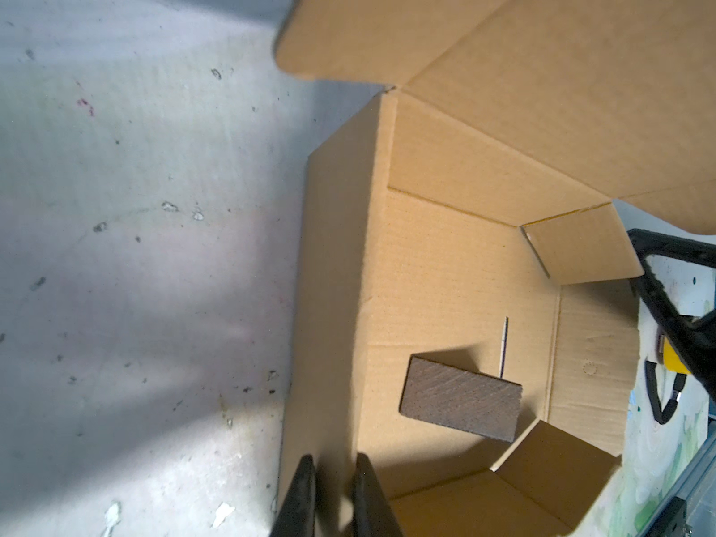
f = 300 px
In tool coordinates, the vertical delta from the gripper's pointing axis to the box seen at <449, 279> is 2.1 centimetres up.
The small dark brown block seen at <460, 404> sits 9.3 centimetres from the gripper's fingertips.
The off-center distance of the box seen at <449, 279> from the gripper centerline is 6.6 centimetres to the right.
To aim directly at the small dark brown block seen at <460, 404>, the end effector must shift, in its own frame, down.
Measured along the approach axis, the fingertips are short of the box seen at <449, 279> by 8.7 centimetres.
